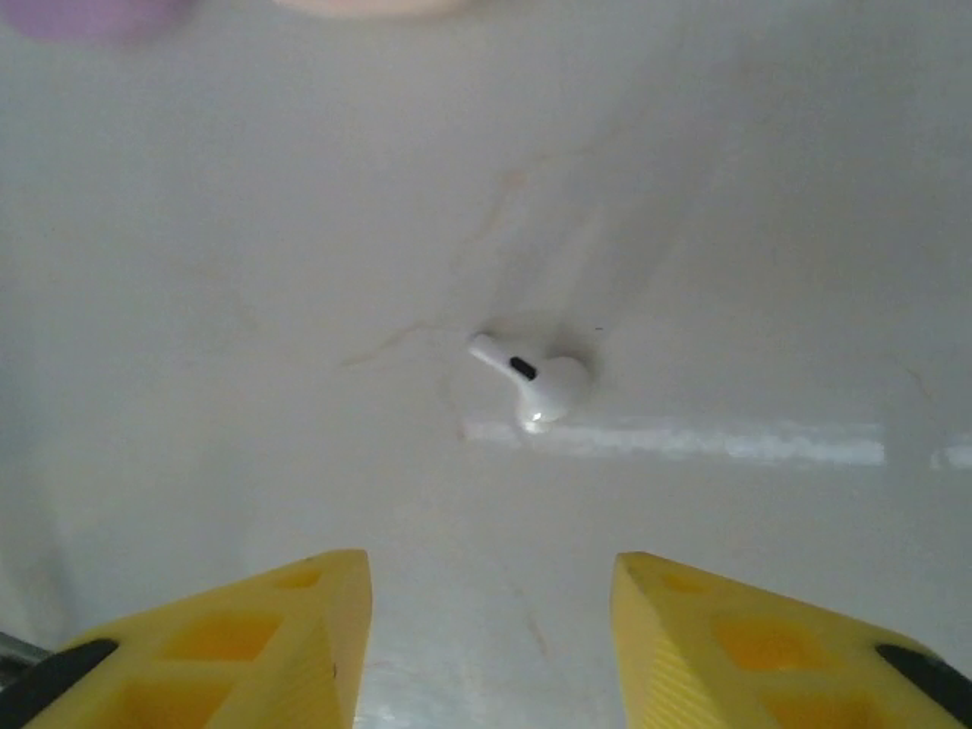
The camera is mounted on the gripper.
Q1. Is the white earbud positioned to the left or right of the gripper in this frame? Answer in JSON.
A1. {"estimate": "right"}

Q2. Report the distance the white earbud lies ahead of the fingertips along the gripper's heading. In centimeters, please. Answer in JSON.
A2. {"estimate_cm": 6.9}

